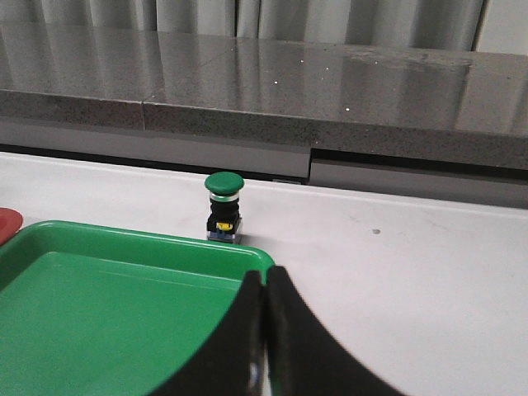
Hooking the green tray at pixel (107, 308) and towing it leftward across the picture would take it which way, away from the centre or toward the centre?
Answer: away from the centre
Turning the image 90 degrees clockwise, in which half would the green tray at pixel (107, 308) land, bottom or top?
Answer: top
